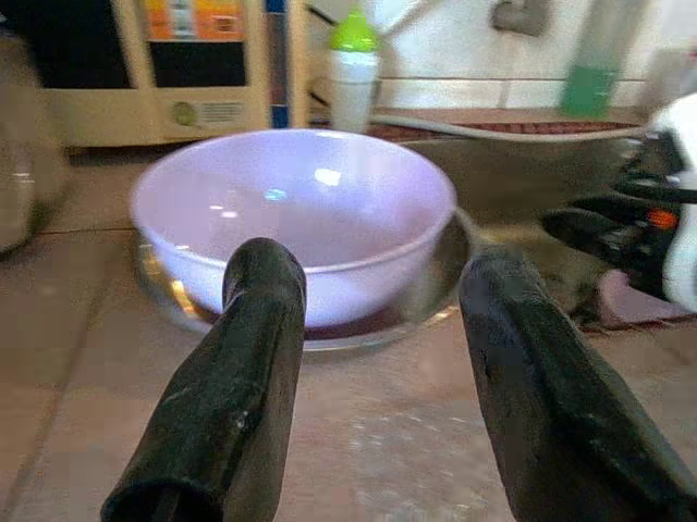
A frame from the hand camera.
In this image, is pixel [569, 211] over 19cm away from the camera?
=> yes
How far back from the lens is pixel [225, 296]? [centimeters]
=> 9.4cm
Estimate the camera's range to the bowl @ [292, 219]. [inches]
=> 10.2in
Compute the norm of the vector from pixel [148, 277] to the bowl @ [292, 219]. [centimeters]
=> 8.9cm
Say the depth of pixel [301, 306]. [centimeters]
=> 9.1cm
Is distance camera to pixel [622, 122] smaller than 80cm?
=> yes
